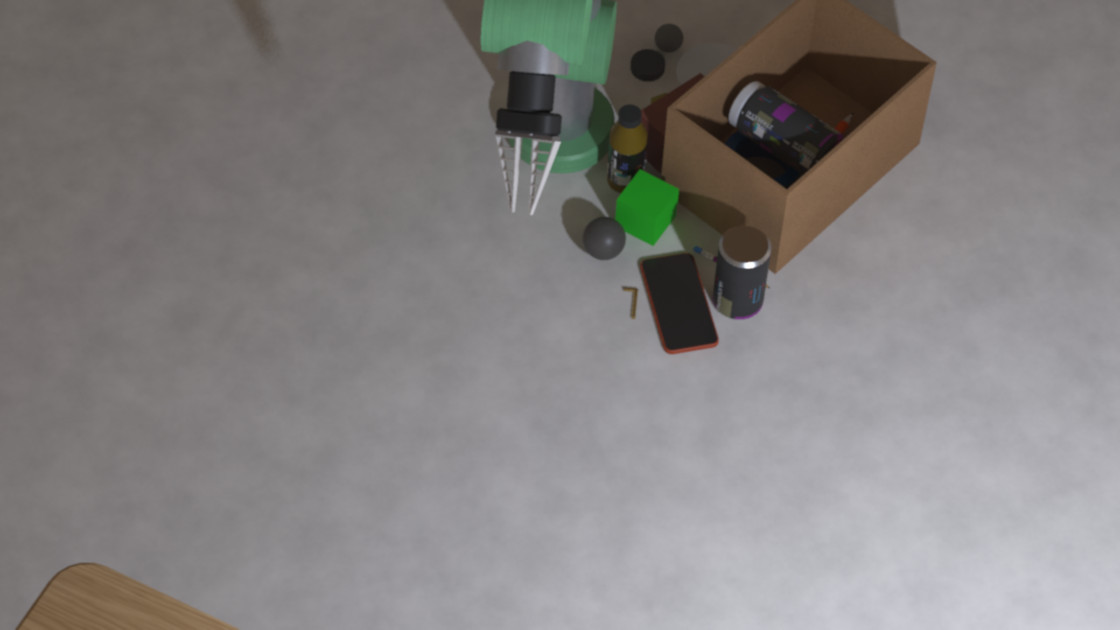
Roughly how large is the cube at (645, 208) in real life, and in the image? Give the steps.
True span: about 8.0 cm
Opposite edges: (632, 234), (660, 180)
Apparent span = sqrt((660 - 632)^2 + (234 - 180)^2) = 61 px
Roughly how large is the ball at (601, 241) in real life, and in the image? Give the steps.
True span: about 5.6 cm
Opposite edges: (594, 258), (613, 218)
Apparent span = sqrt((613 - 594)^2 + (258 - 218)^2) = 44 px
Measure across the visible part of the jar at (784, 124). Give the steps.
True span: about 7.1 cm
Opposite edges: (767, 151), (798, 105)
Apparent span = sqrt((798 - 767)^2 + (151 - 105)^2) = 55 px
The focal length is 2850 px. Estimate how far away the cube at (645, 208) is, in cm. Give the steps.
Depth = focal length * true span / apparent span = 2850 * 8.0 / 61 = 373.8 cm
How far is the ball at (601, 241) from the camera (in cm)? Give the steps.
Depth = focal length * true span / apparent span = 2850 * 5.6 / 44 = 362.7 cm
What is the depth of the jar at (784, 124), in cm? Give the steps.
Depth = focal length * true span / apparent span = 2850 * 7.1 / 55 = 367.9 cm
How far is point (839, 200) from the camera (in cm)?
371.4
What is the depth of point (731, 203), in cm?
366.2
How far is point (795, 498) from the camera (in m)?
3.499
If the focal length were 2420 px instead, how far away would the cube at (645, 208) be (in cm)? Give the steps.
Depth = focal length * true span / apparent span = 2420 * 8.0 / 61 = 317.4 cm
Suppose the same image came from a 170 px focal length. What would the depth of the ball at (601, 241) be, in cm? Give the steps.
Depth = focal length * true span / apparent span = 170 * 5.6 / 44 = 21.6 cm
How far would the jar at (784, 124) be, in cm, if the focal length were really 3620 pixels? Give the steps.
Depth = focal length * true span / apparent span = 3620 * 7.1 / 55 = 467.3 cm
